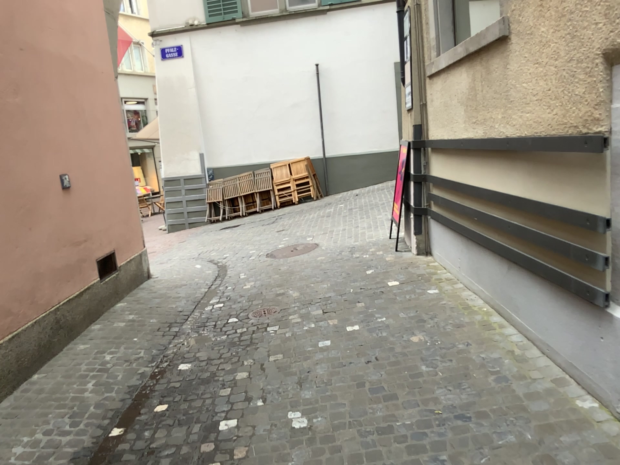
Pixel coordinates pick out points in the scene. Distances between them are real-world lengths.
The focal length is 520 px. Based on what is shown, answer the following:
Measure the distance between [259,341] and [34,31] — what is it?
313 centimetres

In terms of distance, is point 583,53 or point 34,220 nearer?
point 583,53

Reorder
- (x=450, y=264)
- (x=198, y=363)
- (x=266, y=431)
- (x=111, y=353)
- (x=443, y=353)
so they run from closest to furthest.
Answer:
(x=266, y=431) < (x=443, y=353) < (x=198, y=363) < (x=111, y=353) < (x=450, y=264)

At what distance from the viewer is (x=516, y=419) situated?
2502 millimetres

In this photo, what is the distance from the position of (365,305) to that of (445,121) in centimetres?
178

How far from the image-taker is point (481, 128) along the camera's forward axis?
12.4ft

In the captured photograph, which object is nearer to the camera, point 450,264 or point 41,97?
point 41,97

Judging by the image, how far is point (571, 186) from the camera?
2631mm

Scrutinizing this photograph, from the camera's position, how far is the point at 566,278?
2729 millimetres

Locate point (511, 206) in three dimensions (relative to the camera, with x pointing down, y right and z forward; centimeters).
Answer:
(-18, 135, 338)

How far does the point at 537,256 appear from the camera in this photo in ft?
10.00

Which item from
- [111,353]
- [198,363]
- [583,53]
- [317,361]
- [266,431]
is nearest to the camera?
[583,53]

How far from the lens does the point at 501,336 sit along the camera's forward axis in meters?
3.40

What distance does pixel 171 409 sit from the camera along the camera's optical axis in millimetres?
3186

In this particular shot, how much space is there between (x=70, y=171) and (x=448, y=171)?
3.41 metres

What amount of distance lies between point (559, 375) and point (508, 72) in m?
1.84

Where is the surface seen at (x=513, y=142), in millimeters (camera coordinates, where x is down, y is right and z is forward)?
(-552, 1282, 3166)

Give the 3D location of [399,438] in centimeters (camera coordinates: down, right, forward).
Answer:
(100, 46, 251)

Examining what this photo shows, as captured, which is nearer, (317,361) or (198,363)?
(317,361)

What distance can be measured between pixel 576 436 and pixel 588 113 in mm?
1470

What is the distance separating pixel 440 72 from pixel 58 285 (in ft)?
12.3

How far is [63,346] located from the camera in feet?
13.9

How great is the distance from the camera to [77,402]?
335 centimetres
